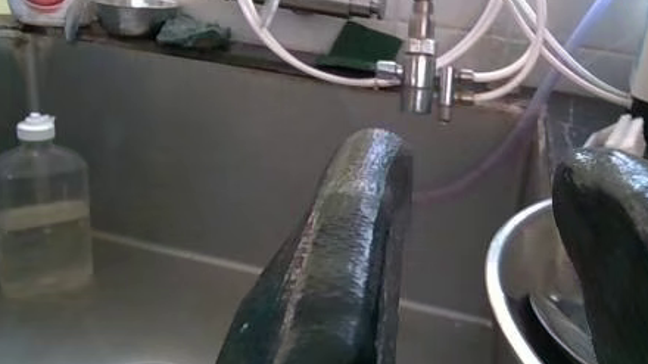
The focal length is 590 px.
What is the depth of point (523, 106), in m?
0.510
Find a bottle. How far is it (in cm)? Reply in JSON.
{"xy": [36, 179], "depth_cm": 52.6}
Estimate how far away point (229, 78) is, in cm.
56.5
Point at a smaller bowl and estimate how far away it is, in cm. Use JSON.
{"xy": [128, 16], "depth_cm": 58.2}
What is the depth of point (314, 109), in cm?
55.7
